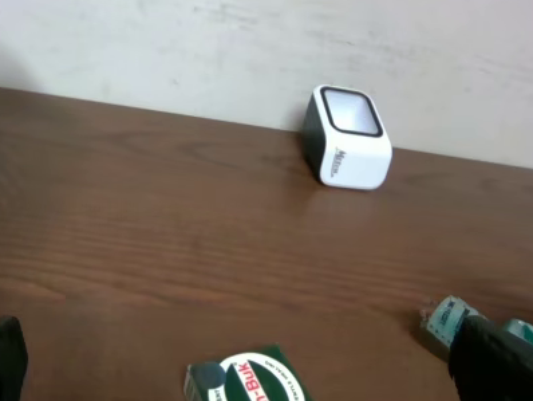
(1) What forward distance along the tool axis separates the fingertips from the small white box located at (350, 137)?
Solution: 40.0 cm
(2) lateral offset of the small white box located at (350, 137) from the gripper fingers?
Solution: right by 12.5 cm
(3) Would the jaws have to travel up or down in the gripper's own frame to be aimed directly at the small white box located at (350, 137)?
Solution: down
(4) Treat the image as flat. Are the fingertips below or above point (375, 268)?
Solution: below
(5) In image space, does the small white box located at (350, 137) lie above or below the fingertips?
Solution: above
